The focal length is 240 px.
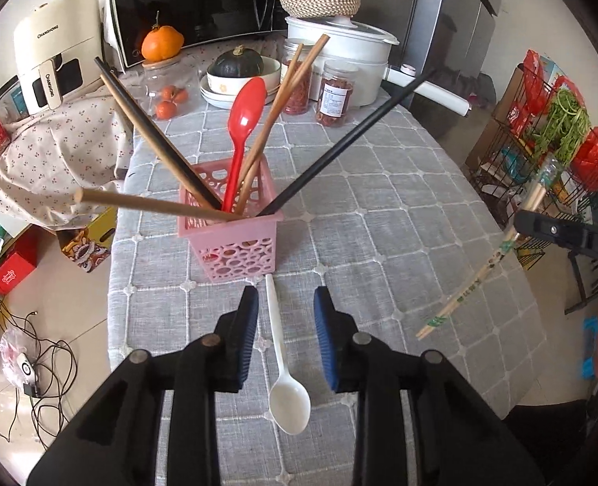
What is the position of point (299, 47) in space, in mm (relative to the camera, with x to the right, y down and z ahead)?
(3, -165, 157)

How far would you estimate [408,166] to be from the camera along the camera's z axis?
36.9cm

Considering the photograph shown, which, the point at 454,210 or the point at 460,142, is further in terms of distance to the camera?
the point at 460,142

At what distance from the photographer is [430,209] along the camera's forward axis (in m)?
0.323

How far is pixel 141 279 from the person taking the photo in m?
0.226

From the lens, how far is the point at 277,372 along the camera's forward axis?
19.8 cm

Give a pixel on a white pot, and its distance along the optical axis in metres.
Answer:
(343, 45), 0.310 metres

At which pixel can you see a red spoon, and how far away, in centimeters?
(242, 119), 13.0 centimeters

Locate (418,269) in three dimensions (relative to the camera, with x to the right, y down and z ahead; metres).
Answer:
(0.146, 0.034, 0.268)

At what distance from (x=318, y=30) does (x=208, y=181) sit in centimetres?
34.6

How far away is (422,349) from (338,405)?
4.17 inches

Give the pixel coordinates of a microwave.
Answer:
(193, 17)

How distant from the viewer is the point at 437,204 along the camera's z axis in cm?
33.0

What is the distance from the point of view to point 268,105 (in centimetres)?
42.2

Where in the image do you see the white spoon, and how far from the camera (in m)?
[284, 359], 0.202 m

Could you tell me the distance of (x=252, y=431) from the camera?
164mm

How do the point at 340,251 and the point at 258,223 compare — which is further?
the point at 340,251

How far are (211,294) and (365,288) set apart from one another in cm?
16.1

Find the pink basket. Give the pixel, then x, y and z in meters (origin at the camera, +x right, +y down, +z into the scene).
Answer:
[237, 237], at (-0.046, -0.004, 0.178)

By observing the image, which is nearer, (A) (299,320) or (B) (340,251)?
(A) (299,320)

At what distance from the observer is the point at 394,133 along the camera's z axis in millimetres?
418

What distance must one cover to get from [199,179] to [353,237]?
0.186 meters
